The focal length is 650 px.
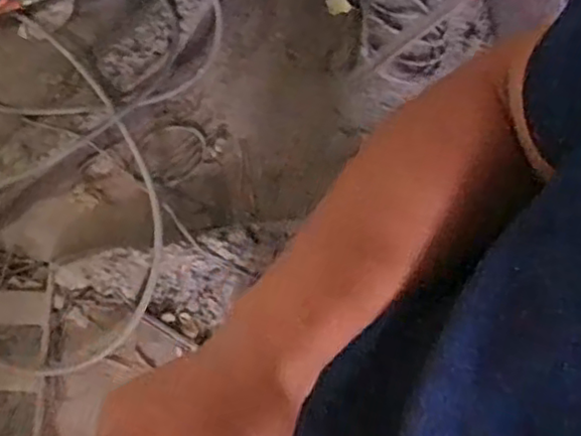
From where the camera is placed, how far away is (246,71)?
1494 millimetres

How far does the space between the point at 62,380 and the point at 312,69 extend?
876 mm

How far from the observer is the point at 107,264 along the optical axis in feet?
4.293

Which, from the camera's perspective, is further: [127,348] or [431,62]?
[431,62]

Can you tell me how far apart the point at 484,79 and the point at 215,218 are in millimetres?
1050

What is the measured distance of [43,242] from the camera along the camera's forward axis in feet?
4.370

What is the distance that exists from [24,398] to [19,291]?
0.206 m

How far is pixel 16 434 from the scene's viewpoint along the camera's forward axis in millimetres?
1296

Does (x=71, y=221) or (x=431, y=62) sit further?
(x=431, y=62)

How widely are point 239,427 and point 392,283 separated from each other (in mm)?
99

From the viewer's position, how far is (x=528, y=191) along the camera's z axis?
0.337m

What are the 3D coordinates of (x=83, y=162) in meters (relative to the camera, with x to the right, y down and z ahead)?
(-0.460, -0.122, 1.379)

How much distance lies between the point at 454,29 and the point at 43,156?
1.024 metres

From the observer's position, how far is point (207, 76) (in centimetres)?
147.0

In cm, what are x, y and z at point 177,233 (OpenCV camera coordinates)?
(-23.4, 2.8, 132.2)

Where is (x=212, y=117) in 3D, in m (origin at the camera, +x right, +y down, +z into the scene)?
(-0.180, -0.232, 1.456)

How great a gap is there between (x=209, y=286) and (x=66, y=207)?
1.138 feet

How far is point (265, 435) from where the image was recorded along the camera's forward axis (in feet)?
0.958

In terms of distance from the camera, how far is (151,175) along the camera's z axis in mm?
1362

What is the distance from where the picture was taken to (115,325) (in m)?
1.313
